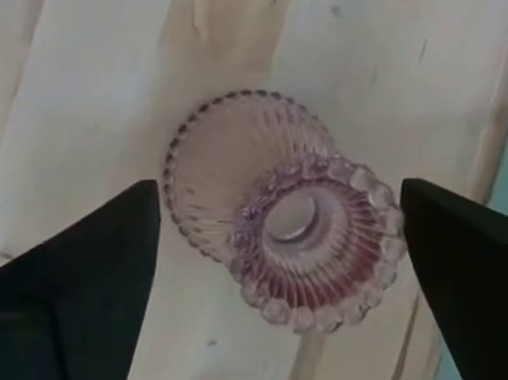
What's the distance to the patterned pastel holder at (282, 210) from the camera position? -> Roughly 110 mm from the viewpoint.
I'm trying to aim at the patterned pastel holder at (282, 210) — tell me the sideways and up/down shift. -> About 2 mm to the left and 1 mm down.
